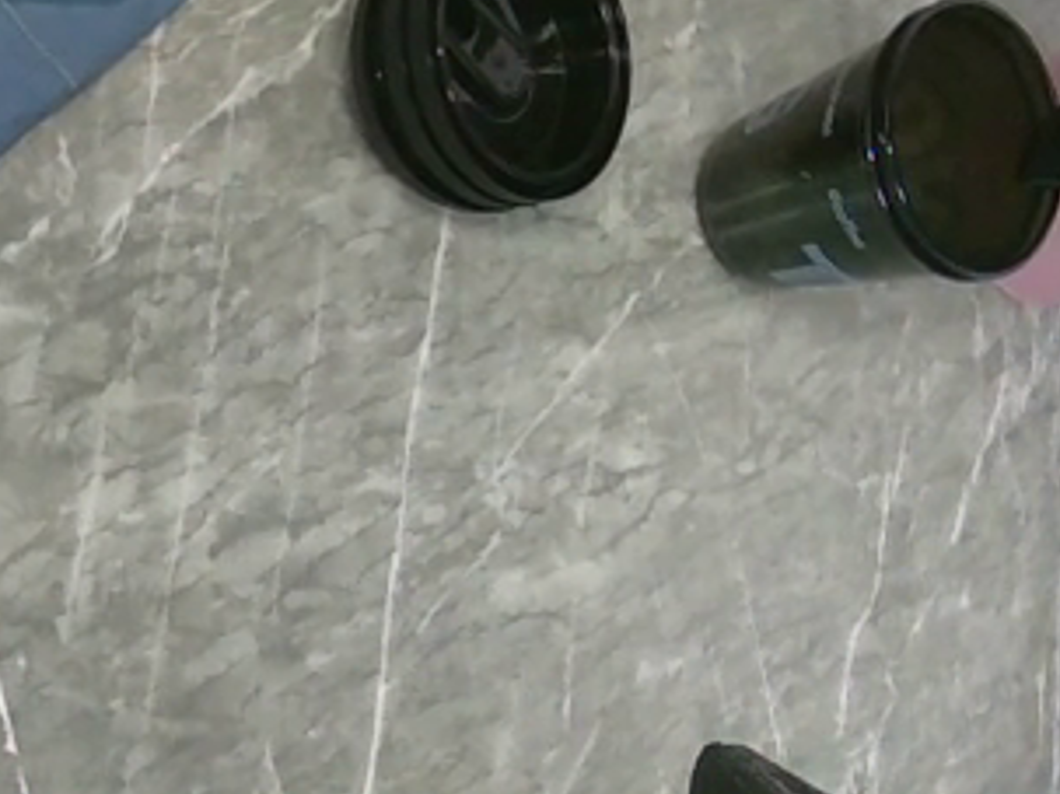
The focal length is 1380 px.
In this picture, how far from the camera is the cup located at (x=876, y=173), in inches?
16.7 in
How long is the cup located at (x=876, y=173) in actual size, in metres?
0.108 m
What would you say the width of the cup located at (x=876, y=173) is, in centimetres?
7.0 cm
